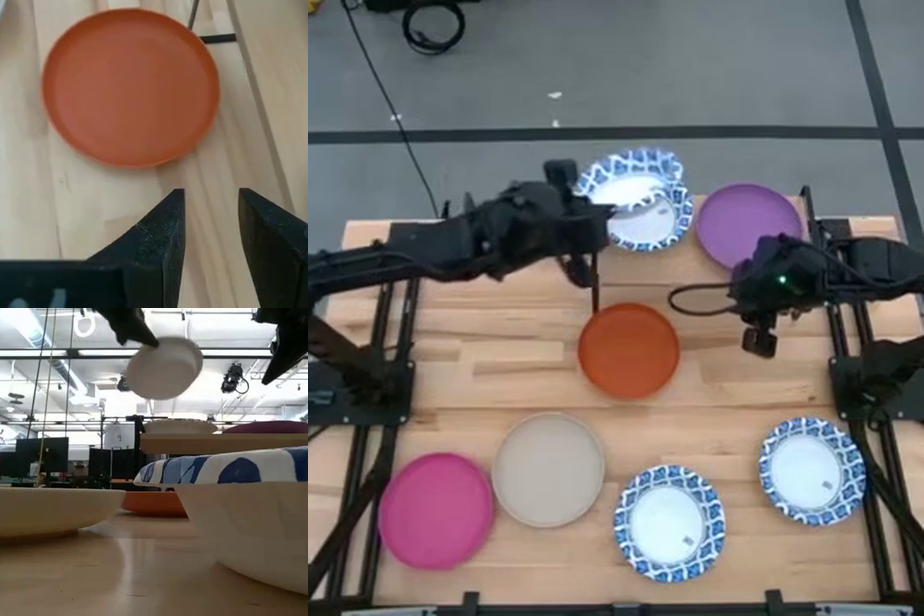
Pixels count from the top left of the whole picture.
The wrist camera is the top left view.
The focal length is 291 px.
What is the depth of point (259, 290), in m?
0.09
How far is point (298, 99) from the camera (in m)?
0.21
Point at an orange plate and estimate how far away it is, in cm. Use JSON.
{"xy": [132, 86], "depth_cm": 34.7}
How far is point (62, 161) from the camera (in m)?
0.32
